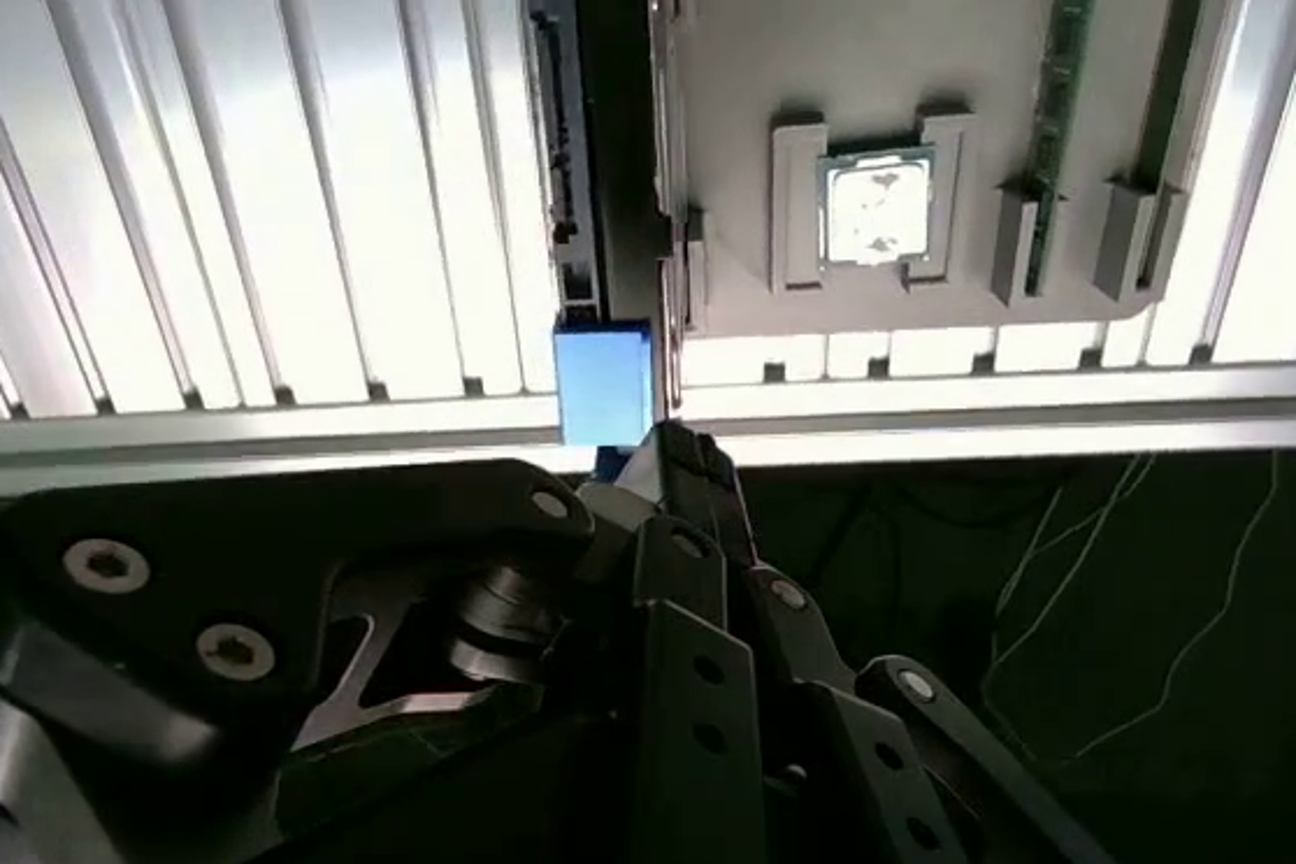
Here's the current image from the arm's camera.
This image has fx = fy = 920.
(1) Let me check the distance from the disk at (x=602, y=384) to the tray at (x=730, y=140).
Solution: 15.6 cm
(2) How much jaw opening does the disk require?
Solution: 2.1 cm
(3) the tray vs the disk, which is further away
Solution: the tray
